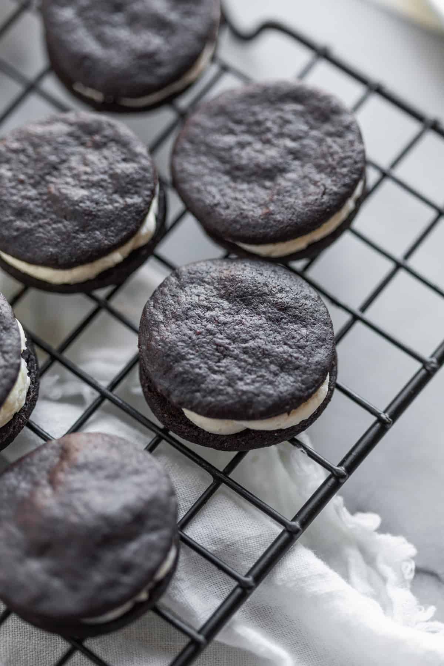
What width must the gripper clear to close on the chocolate sandwich cookie located at (236, 353)? (in inches) Just about 2.2 inches.
How far into the scene is the chocolate sandwich cookie located at (236, 353), counting from the camera? (in inches) Depth: 13.1 inches.
Let me know the depth of the white cream filling located at (262, 423). (in inches) 13.1 inches, roughly.
